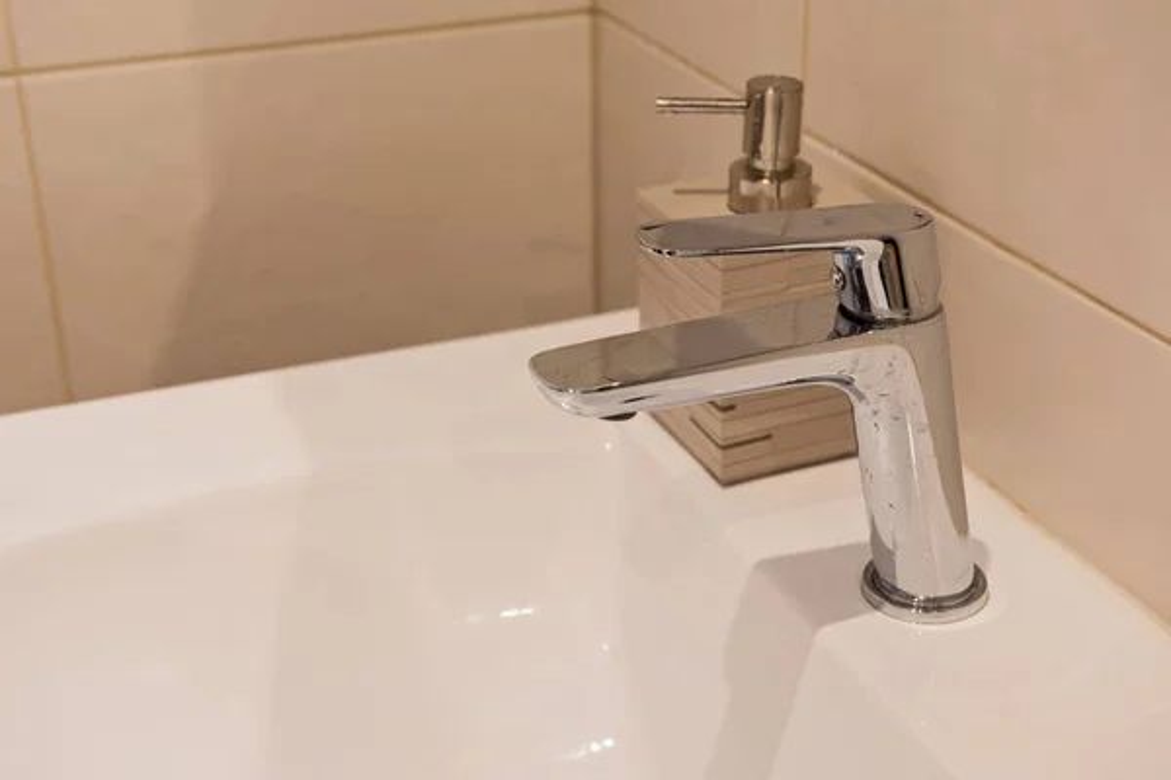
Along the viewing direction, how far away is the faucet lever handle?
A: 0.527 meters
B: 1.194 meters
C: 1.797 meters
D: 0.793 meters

D

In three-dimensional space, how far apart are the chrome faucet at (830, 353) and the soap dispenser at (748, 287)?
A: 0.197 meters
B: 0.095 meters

B

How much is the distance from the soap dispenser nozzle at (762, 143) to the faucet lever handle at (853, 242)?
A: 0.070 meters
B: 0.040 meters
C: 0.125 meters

C

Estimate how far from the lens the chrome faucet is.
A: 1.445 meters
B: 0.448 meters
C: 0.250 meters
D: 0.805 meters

D

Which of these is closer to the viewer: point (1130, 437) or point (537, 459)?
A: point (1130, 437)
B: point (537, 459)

A

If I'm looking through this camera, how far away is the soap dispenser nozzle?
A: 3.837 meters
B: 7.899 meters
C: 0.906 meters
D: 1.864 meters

C

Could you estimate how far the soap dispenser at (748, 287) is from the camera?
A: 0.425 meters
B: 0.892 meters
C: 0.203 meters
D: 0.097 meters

B

